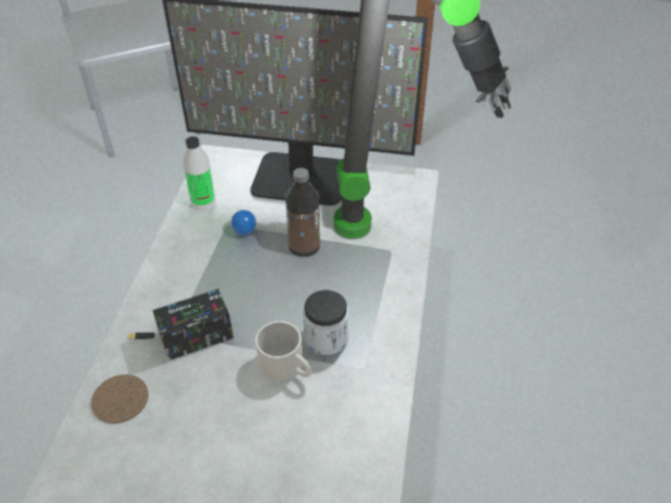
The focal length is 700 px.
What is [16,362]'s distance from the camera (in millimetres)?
2247

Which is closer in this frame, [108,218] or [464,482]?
[464,482]

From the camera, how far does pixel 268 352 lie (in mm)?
1348

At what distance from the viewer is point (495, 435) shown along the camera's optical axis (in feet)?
6.763

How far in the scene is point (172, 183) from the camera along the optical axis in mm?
2855

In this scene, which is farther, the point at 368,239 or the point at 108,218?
the point at 108,218

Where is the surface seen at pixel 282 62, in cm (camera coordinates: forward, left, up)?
(148.3, 11.2, 39.9)

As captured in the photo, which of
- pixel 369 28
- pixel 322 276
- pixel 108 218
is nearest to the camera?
pixel 369 28

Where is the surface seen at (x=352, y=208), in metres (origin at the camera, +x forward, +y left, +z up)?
(1.521, -0.037, 0.094)

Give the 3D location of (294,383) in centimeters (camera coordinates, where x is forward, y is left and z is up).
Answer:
(130.5, 7.7, -24.4)

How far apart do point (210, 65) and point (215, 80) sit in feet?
0.119

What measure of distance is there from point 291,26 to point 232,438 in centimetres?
80.9

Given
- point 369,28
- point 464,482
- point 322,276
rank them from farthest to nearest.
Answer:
point 464,482, point 322,276, point 369,28

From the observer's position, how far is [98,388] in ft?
4.244

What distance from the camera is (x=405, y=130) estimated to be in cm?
155.2

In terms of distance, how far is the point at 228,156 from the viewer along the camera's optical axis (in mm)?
1776

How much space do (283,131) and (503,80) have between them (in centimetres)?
51.7

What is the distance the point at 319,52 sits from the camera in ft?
4.765

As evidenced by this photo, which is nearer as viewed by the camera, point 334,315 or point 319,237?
point 334,315

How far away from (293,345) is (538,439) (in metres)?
1.041

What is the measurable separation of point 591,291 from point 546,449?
2.170 feet

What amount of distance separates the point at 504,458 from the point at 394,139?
1.010 metres

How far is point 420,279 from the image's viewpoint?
1.485m
